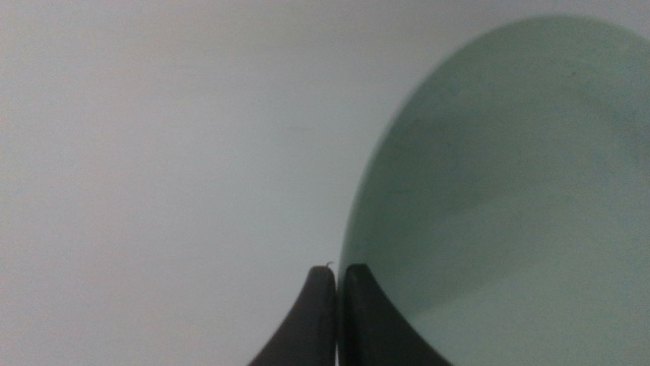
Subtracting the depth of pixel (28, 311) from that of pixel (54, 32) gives 0.04 m.
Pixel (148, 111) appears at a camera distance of 0.28 m.
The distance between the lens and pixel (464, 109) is 0.16 m.
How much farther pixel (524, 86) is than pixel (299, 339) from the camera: 0.09 m.
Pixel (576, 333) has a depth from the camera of 0.17 m.
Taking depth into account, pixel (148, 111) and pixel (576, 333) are 0.25 m apart.
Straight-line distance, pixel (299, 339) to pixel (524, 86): 0.13 m.
